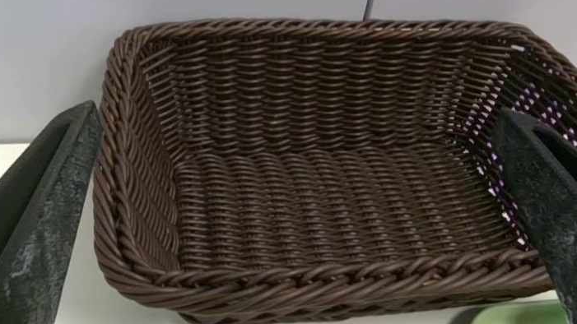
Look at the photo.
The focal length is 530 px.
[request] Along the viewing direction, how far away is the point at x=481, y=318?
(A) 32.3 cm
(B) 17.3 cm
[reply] (A) 32.3 cm
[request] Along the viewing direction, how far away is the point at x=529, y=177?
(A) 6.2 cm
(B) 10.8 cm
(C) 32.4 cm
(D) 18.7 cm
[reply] (B) 10.8 cm
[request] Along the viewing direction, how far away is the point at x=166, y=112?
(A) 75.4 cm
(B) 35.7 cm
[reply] (B) 35.7 cm
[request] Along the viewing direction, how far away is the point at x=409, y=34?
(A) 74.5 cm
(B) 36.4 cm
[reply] (B) 36.4 cm
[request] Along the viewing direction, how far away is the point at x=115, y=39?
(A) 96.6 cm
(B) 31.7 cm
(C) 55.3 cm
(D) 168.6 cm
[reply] (B) 31.7 cm
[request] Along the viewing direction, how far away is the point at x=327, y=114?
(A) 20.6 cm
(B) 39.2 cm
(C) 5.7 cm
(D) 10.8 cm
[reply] (B) 39.2 cm
